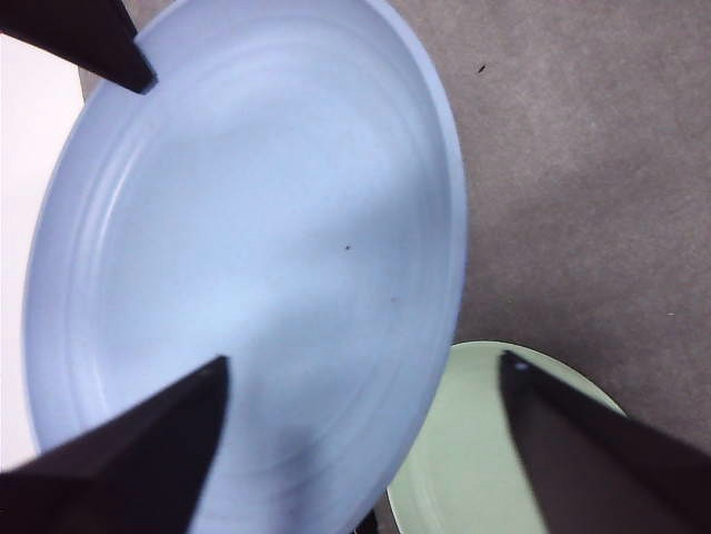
How far away from the viewer does the point at x=574, y=419 sit in cm?

approx. 9.4 centimetres

Estimate the camera's range to the point at x=101, y=485. (Unit: cm)

approx. 7.8 centimetres

What distance separates the green plate @ x=467, y=445 from the camera in cm?

approx. 36.1 centimetres

Judge whether the point at x=499, y=500 lies more than 19 centimetres away from the camera. (yes/no)

yes

Work out how far the blue plate @ x=243, y=255 is from the camera's viewpoint. (Unit: cm)

approx. 16.9 centimetres

For this photo, is the point at x=114, y=23 or the point at x=507, y=446 closer to the camera?

the point at x=114, y=23

Find the depth of the point at x=30, y=278. (Unit: cm)

approx. 19.7 centimetres

How far are the blue plate @ x=243, y=255 and the green plate @ x=467, y=445 from each other in cm?

approx. 25.9 centimetres

